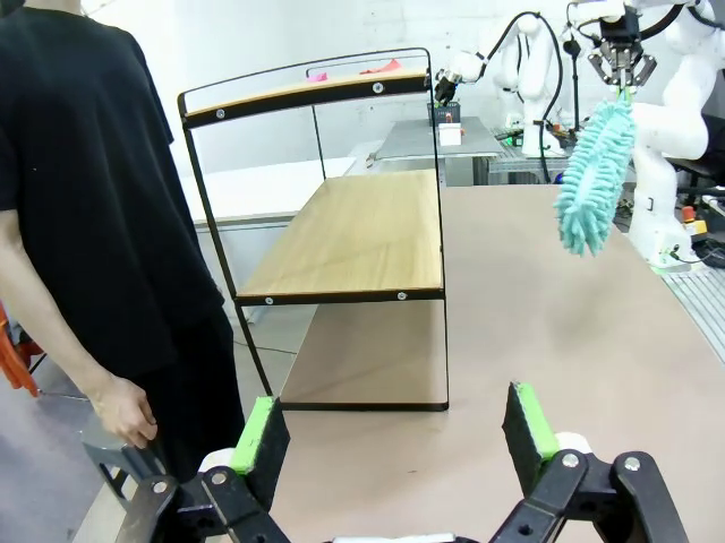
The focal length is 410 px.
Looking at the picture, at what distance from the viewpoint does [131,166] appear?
1.752ft

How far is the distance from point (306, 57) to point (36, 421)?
10.927 ft

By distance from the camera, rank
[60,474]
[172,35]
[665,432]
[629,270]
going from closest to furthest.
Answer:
[665,432] < [629,270] < [60,474] < [172,35]

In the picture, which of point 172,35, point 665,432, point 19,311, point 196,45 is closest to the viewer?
point 665,432

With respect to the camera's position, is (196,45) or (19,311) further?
(196,45)

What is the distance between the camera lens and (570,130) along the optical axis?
87.85 inches

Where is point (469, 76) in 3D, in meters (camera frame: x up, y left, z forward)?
(0.977, -0.506, 1.782)

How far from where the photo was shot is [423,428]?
0.416 m

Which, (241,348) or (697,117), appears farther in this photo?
(241,348)

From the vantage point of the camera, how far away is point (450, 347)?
524mm

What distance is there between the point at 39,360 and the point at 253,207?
197.0 cm

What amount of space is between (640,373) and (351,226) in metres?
0.412

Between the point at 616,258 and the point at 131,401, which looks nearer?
the point at 131,401

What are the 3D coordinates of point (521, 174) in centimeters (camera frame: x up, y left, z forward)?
(57.3, -86.9, 212.2)

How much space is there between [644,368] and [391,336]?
348 millimetres

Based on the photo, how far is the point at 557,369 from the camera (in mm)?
460

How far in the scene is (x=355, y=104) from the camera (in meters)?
3.264

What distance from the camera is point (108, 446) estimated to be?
38.27 inches

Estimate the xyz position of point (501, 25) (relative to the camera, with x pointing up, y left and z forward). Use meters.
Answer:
(1.182, -0.637, 1.594)

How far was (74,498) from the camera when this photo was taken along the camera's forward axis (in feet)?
3.851

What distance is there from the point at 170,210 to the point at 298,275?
13.91 inches

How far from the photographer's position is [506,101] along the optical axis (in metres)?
2.411

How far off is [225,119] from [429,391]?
1.180 ft
